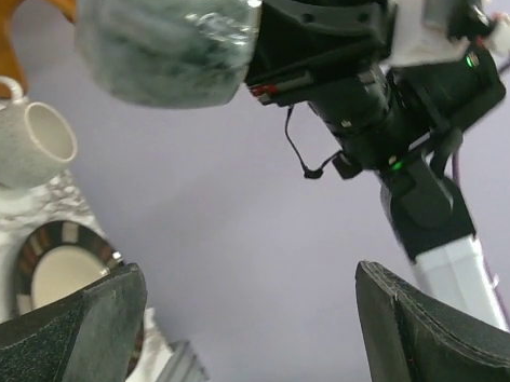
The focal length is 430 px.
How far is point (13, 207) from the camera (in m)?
0.52
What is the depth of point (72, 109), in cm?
67.2
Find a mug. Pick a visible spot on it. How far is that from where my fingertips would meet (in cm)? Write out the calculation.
Where the fingertips would meet: pixel (249, 271), depth ~ 14.9 cm
Mug: pixel (29, 139), depth ~ 47.2 cm
Ahead = object depth - fingertip depth = 47.2 - 14.9 = 32.3 cm
Right of the fingertips ~ -26.3 cm
Down from the fingertips ~ -10.7 cm
Straight-line distance = sqrt(ahead**2 + right**2 + down**2) = sqrt(32.3**2 + (-26.3)**2 + (-10.7)**2) = 43.0 cm
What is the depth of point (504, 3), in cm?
54.4
